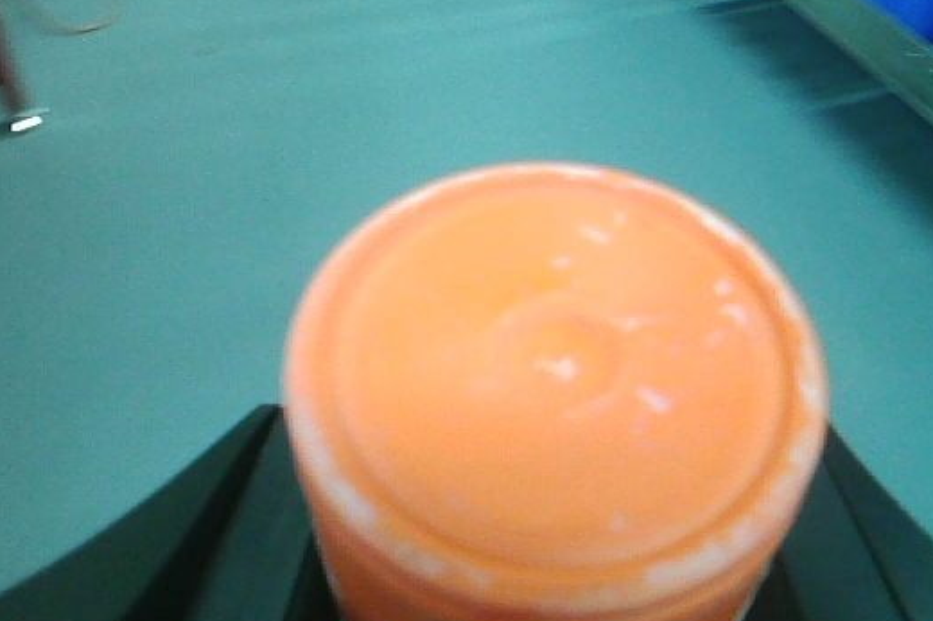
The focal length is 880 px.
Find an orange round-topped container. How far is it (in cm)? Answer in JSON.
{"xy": [557, 388], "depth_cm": 8.8}
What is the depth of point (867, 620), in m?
0.085
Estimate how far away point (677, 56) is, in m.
2.148
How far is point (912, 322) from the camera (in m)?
1.531
